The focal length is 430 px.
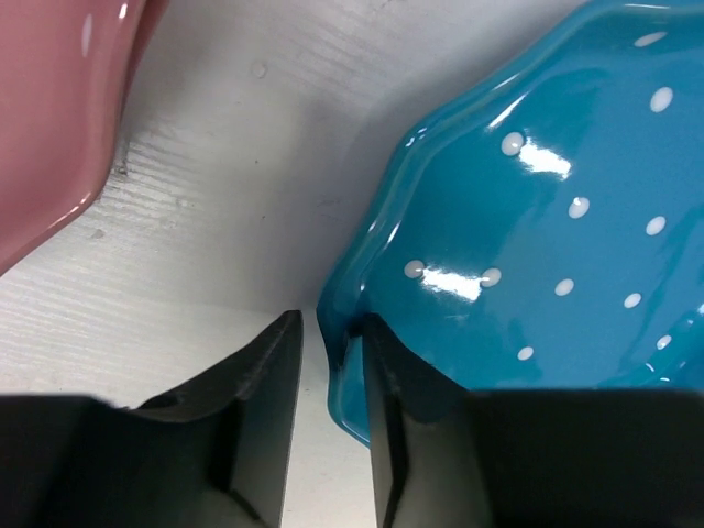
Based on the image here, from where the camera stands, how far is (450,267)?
0.477 feet

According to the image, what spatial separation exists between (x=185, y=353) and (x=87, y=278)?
41 mm

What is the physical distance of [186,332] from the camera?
14.7 centimetres

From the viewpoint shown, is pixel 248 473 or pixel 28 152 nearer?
pixel 248 473

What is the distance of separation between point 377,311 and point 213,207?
0.208ft

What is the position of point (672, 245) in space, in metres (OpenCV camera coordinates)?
(0.122, -0.009, 0.159)

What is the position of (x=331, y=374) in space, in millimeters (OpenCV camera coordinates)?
(-6, 38, 157)

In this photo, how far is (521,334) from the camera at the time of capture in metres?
0.167

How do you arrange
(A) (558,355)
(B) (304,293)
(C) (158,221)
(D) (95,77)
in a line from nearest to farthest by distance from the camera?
(D) (95,77) < (C) (158,221) < (B) (304,293) < (A) (558,355)

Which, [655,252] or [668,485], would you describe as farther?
[655,252]

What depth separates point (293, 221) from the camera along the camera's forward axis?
13.4cm

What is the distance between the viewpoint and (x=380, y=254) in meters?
0.138

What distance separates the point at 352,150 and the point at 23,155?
8.5cm

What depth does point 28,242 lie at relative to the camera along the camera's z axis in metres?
0.119

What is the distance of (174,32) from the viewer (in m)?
0.102

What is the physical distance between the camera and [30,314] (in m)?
0.133

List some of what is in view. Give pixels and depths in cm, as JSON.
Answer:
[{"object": "pink plate", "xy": [55, 109], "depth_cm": 10.2}]

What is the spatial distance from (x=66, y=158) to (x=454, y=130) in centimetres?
10.3
